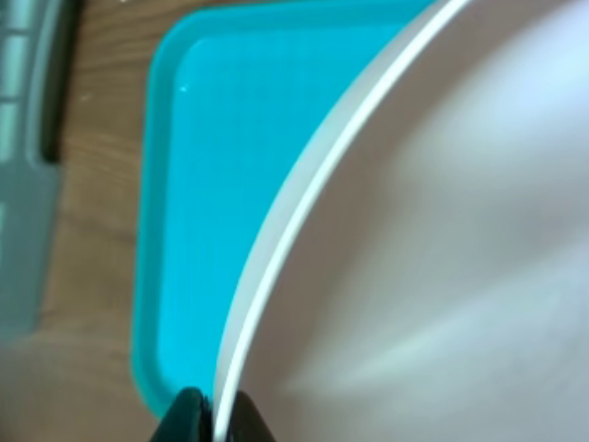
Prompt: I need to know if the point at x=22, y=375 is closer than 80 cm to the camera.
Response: yep

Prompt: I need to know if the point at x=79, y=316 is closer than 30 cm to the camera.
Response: nope

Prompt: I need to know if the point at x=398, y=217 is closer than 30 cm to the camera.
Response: yep

